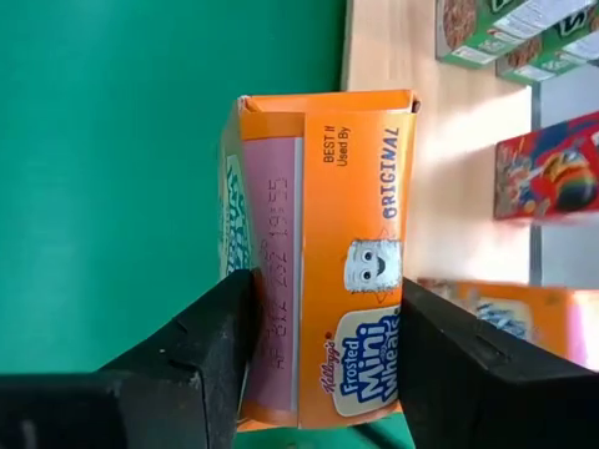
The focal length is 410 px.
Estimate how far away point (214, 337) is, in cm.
6.9
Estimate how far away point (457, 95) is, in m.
0.348
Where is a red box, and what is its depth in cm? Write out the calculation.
Pixel: (593, 167)
Endpoints: (588, 115), (591, 217)
Size in the image = √((591 − 588)² + (217 − 115)²) = 102 px
Physical size ≈ 7.3 cm
Depth = focal length × physical size ÷ size in the image = 410 × 7.3 ÷ 102 = 29.3 cm
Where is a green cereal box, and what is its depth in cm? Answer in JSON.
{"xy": [484, 26], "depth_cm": 29.2}
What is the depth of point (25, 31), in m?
0.273
